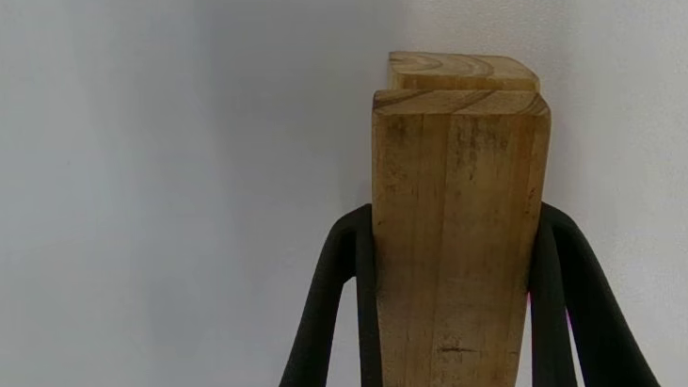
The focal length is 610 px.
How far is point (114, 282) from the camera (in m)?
0.19
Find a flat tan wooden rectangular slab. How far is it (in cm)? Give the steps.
Location: (455, 239)
Edge pixels: (376, 240), (532, 243)
Size in pixels = sqrt((532 - 376)**2 + (243 - 240)**2) = 156 px
Actual size ~ 3.1 cm
Distance = focal length * actual size / size in pixels = 610 * 3.1 / 156 = 12.1 cm
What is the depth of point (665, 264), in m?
0.20
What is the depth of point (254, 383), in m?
0.21
